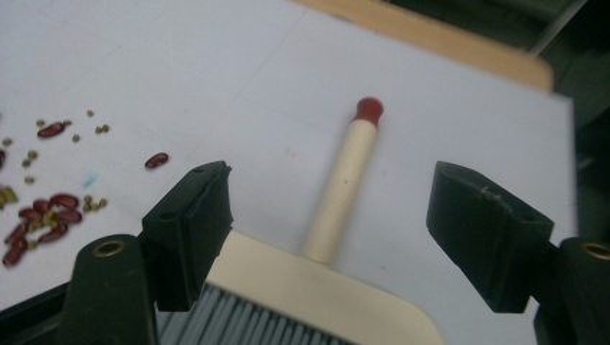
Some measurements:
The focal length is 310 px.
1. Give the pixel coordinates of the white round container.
No white round container visible
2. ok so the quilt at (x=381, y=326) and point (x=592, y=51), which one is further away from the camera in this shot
No quilt visible
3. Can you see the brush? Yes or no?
Yes
